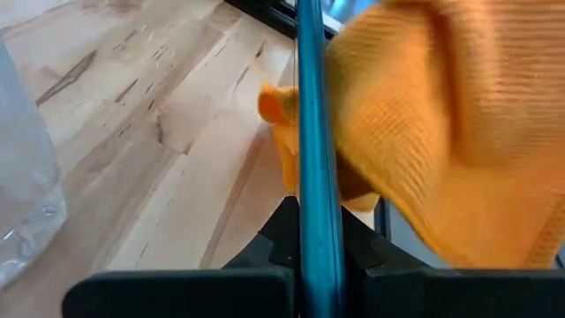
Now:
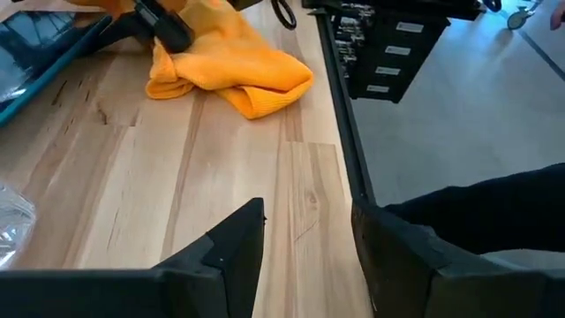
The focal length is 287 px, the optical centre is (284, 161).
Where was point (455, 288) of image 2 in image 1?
on the gripper
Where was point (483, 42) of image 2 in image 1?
hidden
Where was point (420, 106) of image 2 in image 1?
hidden
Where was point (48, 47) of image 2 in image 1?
moved
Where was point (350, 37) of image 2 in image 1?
hidden
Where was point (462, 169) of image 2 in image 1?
hidden
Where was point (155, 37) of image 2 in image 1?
moved
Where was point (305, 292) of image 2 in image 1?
out of view
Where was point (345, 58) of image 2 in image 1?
hidden
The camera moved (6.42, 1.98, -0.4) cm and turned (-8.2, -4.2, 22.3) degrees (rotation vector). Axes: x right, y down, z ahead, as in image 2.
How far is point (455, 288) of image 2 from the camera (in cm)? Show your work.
Same point in image 1: it moves with the camera, so can't triangulate
Depth ≈ 5.3 cm
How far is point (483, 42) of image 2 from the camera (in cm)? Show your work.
Same point in image 1: hidden, so can't triangulate
Depth ≈ 194.4 cm
